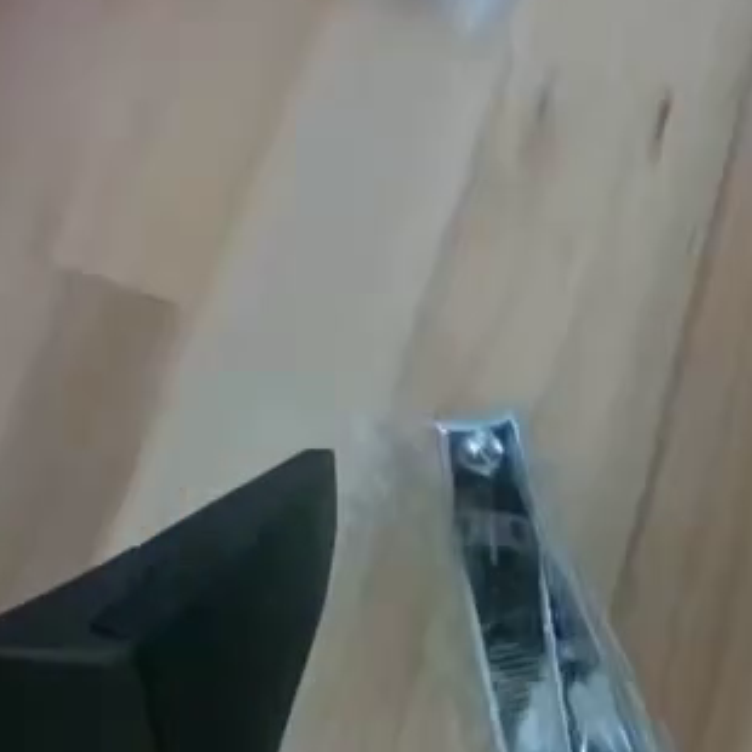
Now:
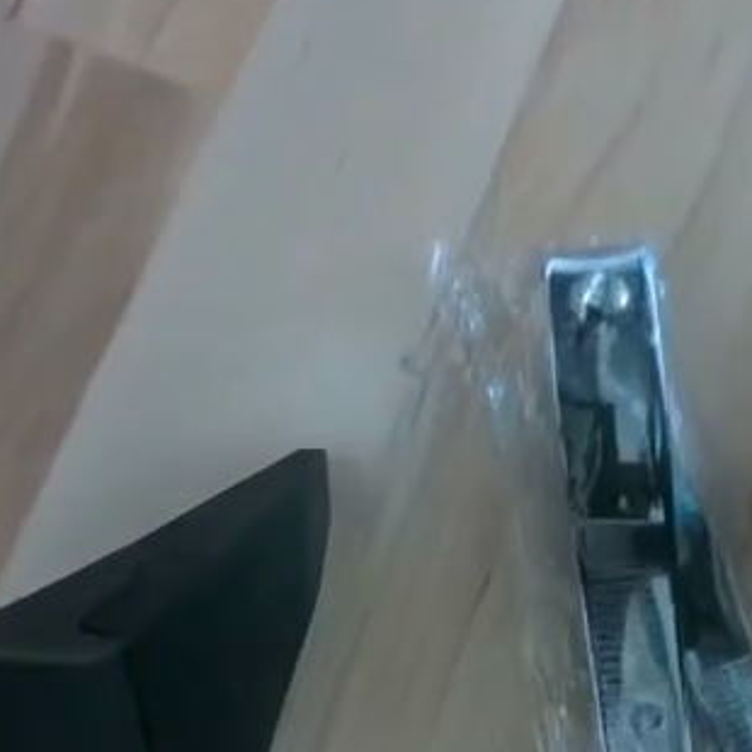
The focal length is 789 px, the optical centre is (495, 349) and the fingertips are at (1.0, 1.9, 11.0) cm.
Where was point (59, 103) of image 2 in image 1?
[76, 319]
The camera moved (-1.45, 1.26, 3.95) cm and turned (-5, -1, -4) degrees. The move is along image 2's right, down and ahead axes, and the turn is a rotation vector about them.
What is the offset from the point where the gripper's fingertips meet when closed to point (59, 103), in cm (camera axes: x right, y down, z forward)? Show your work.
Same point in image 1: (76, 319)
Lens distortion: small
Corrected for the turn = (76, 319) rotated by (5, 1, 4) degrees = (95, 221)
Disparity in y = 221 - 103 = 118 px
Pixels from centre = 221 - 349 = -128 px
Depth = (focal length * move down - pixels from centre * move ahead) / disparity = (789 * 1.26 - (-128) * 3.95) / 118 = (994.14 - (-505.6)) / 118 = 1499.74 / 118 = 12.7 cm
Right of the camera = (x - centre x) * depth / focal length = (59 - 495) * 12.7 / 789 = -7.0 cm
Down from the camera = (y - centre y) * depth / focal length = (103 - 349) * 12.7 / 789 = -4.0 cm
From the fingertips = (right, down, depth) - fingertips = (-7.0, -4.0, 12.7) - (1.0, 1.9, 11.0) = (-8.0, -5.9, 1.7) cm
Between the fingers? no
